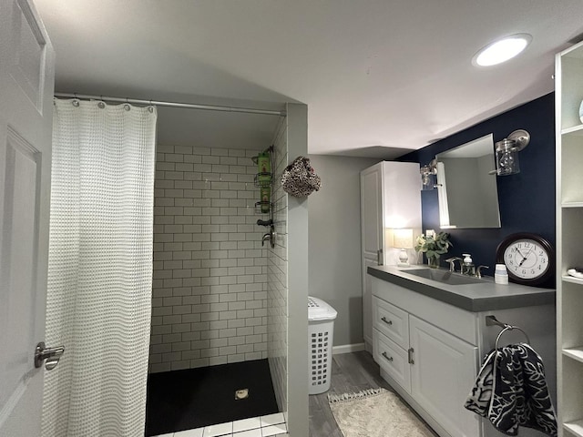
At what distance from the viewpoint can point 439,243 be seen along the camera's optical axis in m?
2.27

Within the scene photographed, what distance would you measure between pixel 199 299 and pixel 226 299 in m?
0.25

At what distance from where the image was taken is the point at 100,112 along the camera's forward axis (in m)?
1.39

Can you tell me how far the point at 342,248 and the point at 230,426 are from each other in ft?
6.12

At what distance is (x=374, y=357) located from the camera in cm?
233

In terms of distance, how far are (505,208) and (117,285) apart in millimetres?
2558

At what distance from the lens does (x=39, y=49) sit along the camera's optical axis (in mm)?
792

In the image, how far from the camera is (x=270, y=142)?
2.37 m

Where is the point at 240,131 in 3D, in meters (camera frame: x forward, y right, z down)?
(2.08, -0.42, -0.72)

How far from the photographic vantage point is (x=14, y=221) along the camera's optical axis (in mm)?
643

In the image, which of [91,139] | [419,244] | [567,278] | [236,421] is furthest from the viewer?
[419,244]

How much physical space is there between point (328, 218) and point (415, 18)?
2040 millimetres

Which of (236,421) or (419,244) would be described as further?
(419,244)

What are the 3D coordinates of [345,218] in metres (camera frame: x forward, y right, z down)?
(2.89, 0.62, 0.01)

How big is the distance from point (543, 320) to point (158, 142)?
313cm

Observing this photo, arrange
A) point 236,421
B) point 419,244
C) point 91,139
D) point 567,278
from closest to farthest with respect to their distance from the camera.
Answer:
point 567,278 → point 91,139 → point 236,421 → point 419,244

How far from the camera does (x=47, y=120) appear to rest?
0.85m

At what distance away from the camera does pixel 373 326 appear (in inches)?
92.4

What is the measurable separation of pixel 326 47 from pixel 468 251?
6.44 ft

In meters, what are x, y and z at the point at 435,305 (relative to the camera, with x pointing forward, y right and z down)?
(1.62, 0.93, 0.56)

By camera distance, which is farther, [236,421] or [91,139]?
[236,421]

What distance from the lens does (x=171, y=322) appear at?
2385mm

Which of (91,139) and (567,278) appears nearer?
(567,278)
